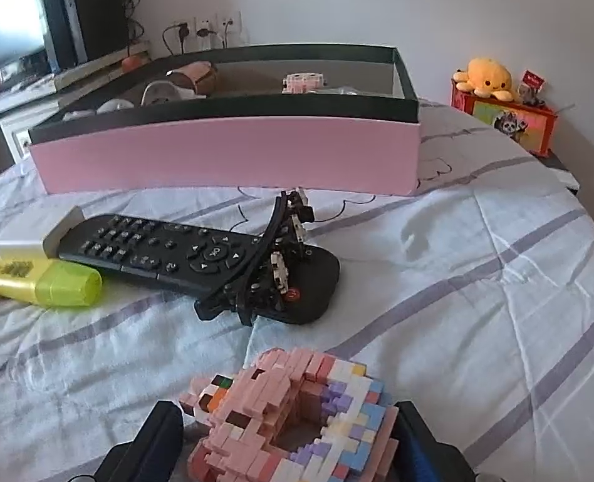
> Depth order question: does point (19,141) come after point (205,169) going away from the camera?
Yes
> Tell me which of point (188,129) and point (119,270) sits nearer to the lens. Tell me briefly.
Of point (188,129) and point (119,270), the one in front from the camera's view is point (119,270).
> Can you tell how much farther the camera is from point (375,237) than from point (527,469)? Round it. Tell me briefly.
The depth of point (375,237) exceeds that of point (527,469) by 0.10 metres.
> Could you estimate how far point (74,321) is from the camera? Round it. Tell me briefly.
The depth of point (74,321) is 0.15 metres.
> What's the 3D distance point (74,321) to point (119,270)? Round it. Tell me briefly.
Measured in 3D, the distance from point (74,321) to point (119,270) is 0.03 metres.
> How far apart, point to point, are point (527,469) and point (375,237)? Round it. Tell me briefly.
distance from point (527,469) to point (375,237) is roughly 0.12 metres
